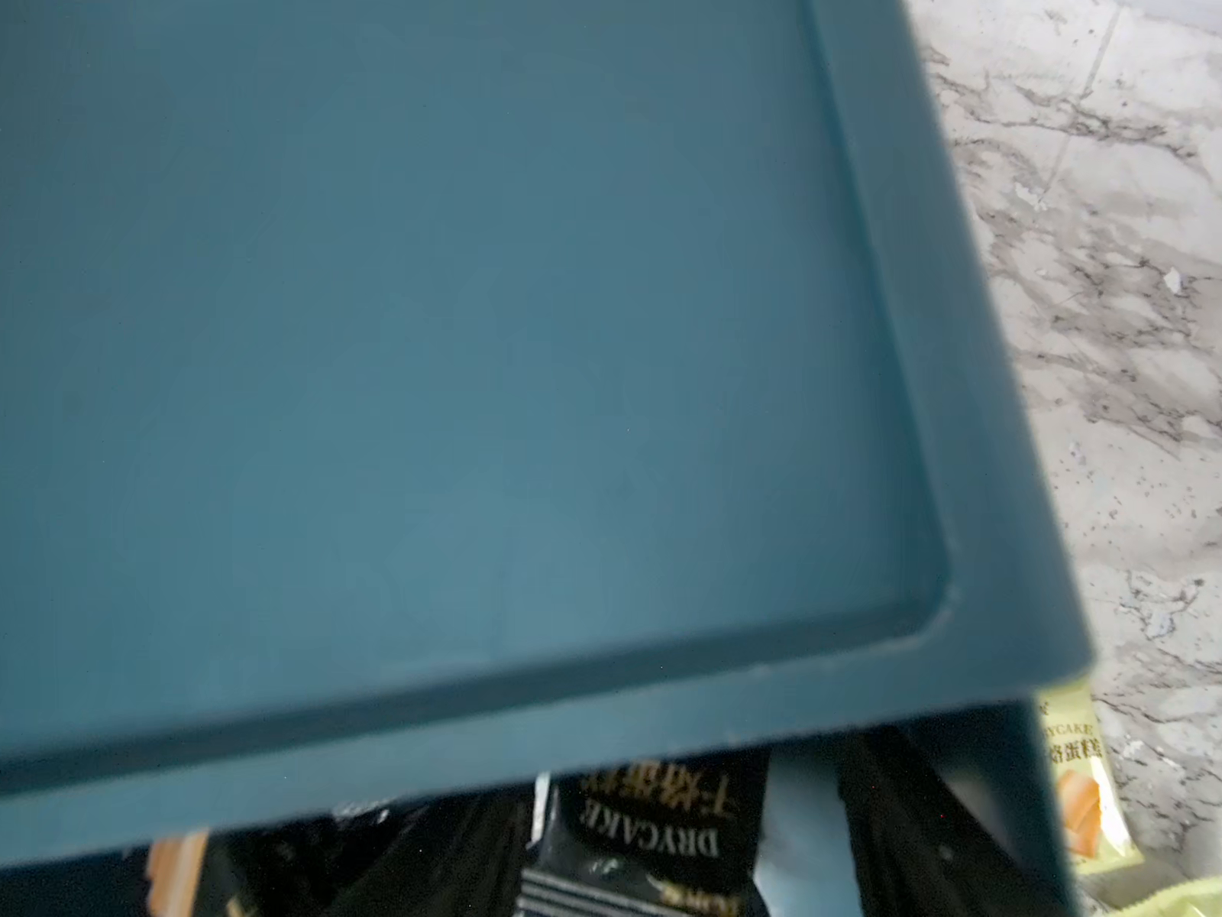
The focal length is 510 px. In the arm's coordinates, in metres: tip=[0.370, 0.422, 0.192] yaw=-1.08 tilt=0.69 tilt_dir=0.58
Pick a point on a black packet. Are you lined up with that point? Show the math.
Black packet: at (651, 826)
Spot straight below the gripper: (683, 736)
Offset right in the picture ≈ -0.007 m
Offset up in the picture ≈ -0.015 m
Picture right, in the arm's axes = (cos(yaw), sin(yaw)) = (cos(-1.08), sin(-1.08)) = (0.471, -0.882)
Picture up, in the arm's axes = (-sin(yaw), cos(yaw)) = (0.882, 0.471)
Move = offset right * picture right + offset up * picture up = -0.007 * (0.471, -0.882) + (-0.015) * (0.882, 0.471) = (-0.017, -0.001) m
Target = tip + move = (0.370, 0.422) + (-0.017, -0.001) = (0.353, 0.421) m
Distance to move = sqrt((-0.017)^2 + (-0.001)^2) = 0.017 m
Lined up (within 0.02 m)? 0.017 < 0.02, so yes
